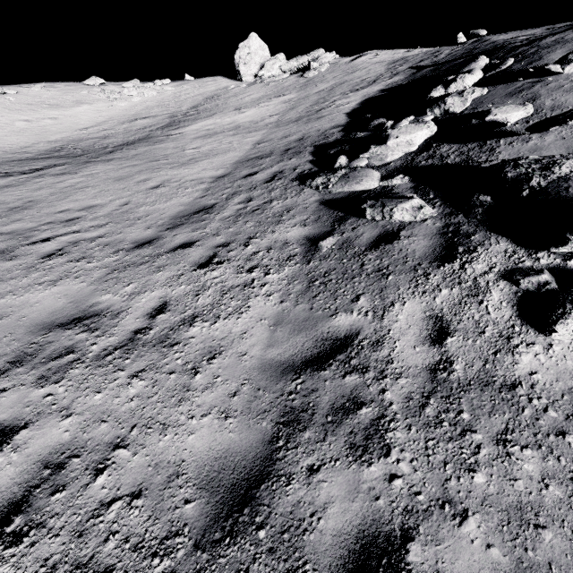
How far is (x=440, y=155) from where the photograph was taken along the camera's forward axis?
21.5 ft

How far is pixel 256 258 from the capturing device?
5.48m

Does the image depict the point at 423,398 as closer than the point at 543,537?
No

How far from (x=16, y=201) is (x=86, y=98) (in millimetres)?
21726

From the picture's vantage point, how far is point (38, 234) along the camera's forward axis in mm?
7688

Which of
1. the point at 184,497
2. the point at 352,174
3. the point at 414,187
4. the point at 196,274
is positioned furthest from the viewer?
the point at 352,174

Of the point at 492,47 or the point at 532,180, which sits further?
the point at 492,47

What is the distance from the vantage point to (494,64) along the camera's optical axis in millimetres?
8578

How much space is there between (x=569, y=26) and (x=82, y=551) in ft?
70.9

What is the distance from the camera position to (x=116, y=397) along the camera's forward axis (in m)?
3.54

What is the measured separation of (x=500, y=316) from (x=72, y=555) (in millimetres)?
4831

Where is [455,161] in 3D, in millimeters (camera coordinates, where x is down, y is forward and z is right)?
(-2692, 6176, 3638)

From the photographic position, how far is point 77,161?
14.1m

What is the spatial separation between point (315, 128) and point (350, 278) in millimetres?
10021

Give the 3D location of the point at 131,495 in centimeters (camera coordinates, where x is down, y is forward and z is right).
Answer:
(196, 269, -146)

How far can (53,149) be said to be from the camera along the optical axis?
54.8 ft

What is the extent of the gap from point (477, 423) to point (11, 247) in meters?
10.0

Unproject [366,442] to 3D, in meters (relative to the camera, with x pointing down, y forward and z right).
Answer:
(1.51, 2.76, 0.77)

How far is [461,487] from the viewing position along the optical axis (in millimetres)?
2361

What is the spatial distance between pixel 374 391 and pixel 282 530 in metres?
1.54

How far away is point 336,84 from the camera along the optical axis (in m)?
16.4

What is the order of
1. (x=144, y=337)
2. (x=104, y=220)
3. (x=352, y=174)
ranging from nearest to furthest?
(x=144, y=337), (x=352, y=174), (x=104, y=220)

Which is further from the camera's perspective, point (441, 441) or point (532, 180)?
point (532, 180)
